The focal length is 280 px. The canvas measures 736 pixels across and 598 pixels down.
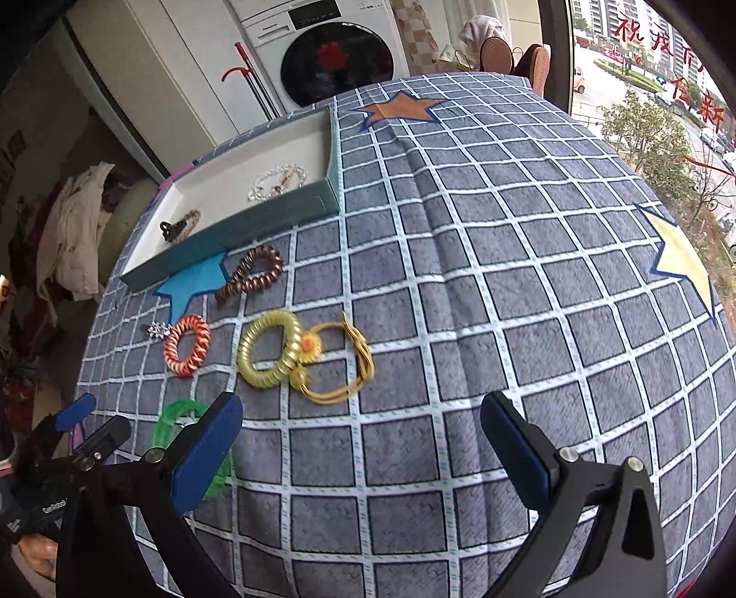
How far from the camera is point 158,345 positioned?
0.221 m

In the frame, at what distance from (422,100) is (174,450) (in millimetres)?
457

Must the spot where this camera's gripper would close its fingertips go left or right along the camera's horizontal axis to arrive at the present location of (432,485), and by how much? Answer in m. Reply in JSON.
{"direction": "right", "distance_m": 0.034}

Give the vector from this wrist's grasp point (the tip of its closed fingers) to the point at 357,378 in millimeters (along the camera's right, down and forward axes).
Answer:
(-3, -1, 25)

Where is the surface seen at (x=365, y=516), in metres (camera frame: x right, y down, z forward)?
(0.003, 0.102, 0.117)

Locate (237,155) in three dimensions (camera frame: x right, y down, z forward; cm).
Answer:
(-18.6, -23.9, 34.9)

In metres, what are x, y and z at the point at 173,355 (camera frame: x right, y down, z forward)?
(-0.156, 0.034, 0.198)

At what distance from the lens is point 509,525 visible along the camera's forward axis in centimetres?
9.4

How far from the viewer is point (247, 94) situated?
3.092 feet

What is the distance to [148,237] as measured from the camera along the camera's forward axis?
1.022 ft

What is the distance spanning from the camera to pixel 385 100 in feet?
1.139

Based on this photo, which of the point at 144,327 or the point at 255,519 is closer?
the point at 255,519

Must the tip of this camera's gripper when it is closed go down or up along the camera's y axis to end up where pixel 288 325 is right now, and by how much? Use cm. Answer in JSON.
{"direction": "up", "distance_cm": 2.9}

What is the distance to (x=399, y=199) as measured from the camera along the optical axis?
21.7cm

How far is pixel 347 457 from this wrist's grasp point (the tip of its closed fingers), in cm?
4.0

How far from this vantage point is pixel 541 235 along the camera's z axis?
165 mm

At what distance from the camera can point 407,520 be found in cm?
11.0

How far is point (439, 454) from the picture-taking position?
123 millimetres

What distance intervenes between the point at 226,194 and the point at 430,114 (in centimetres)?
28.4

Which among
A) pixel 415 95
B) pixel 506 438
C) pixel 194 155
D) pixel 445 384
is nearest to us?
pixel 506 438

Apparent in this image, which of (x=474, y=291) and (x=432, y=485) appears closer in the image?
(x=432, y=485)

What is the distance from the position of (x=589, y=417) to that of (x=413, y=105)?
16.35 inches

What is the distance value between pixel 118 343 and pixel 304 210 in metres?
0.275

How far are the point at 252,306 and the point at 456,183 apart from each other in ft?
0.631

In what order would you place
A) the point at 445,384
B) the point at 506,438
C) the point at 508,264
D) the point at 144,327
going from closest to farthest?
the point at 506,438, the point at 445,384, the point at 508,264, the point at 144,327

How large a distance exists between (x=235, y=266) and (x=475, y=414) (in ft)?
0.728

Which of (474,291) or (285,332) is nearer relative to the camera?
(474,291)
